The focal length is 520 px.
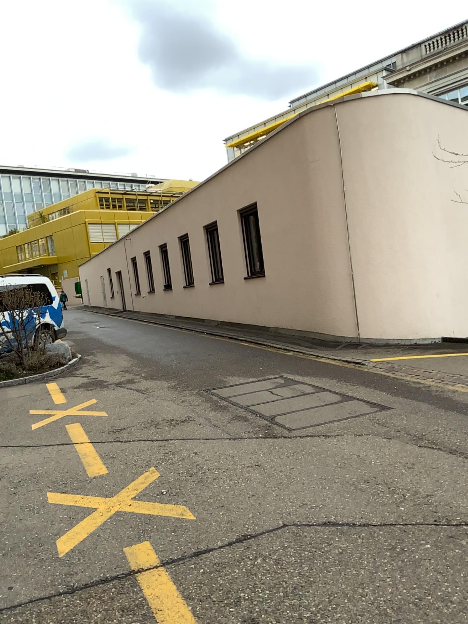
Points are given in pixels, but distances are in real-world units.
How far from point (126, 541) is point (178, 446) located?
1546 millimetres

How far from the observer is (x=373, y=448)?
4023 millimetres

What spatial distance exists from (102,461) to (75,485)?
429 millimetres

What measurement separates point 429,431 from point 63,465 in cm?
300

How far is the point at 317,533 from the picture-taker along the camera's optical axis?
2.81 metres

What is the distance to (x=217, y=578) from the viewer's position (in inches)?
97.5

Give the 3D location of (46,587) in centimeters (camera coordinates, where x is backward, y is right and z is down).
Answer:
(-251, -90, 137)

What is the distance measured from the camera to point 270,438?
14.7 feet

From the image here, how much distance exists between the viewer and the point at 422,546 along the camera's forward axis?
262 cm

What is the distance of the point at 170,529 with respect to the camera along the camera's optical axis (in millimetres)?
3006

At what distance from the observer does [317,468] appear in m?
3.74

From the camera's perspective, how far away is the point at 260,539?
9.17ft

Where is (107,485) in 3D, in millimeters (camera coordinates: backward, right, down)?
(-3756, -912, 1305)

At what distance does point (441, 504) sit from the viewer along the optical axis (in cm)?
304

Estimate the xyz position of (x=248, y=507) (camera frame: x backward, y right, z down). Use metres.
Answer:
(-3.21, 0.10, 1.25)
